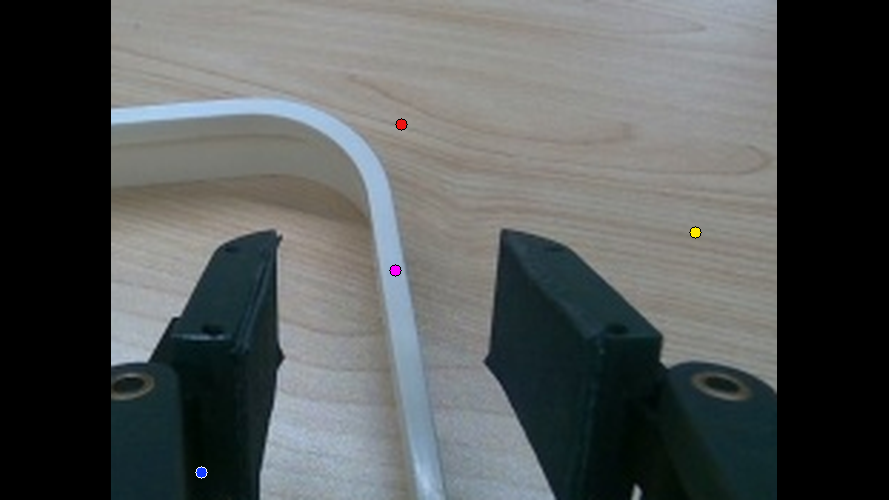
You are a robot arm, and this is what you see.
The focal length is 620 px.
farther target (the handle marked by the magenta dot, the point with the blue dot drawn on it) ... handle marked by the magenta dot
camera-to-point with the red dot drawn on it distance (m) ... 0.21
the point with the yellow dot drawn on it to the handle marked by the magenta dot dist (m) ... 0.10
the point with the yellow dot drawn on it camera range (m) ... 0.20
